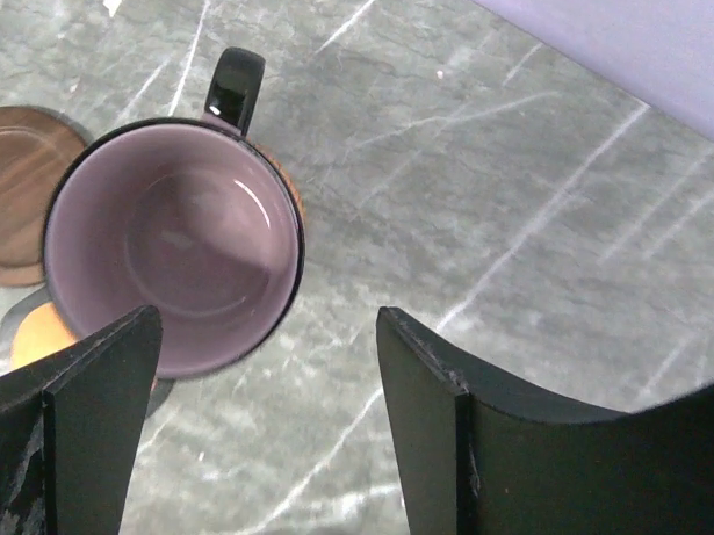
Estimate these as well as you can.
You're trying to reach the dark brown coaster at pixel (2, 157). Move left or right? I'm going with left.
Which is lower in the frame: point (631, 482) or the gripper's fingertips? In the frame, point (631, 482) appears lower than the gripper's fingertips.
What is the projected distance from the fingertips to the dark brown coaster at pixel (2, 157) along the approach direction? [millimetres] The dark brown coaster at pixel (2, 157) is 116 millimetres ahead.
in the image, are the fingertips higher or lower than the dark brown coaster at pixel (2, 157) The fingertips are lower in the image.
